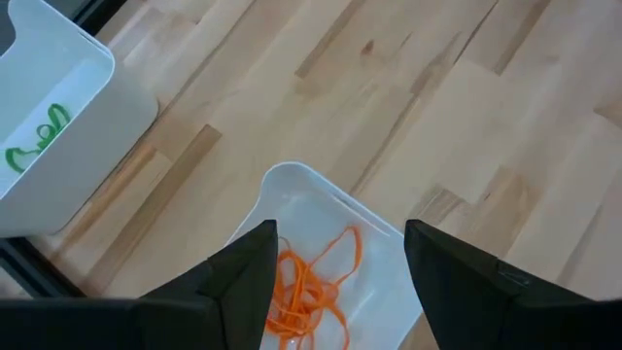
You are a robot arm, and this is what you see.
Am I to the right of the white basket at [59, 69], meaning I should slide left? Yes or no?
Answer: Yes.
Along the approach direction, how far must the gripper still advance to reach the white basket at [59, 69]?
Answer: Approx. 26.9 cm.
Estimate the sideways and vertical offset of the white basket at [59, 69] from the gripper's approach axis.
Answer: 29.4 cm to the left, 5.1 cm up.
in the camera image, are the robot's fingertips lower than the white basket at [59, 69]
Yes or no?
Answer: Yes.
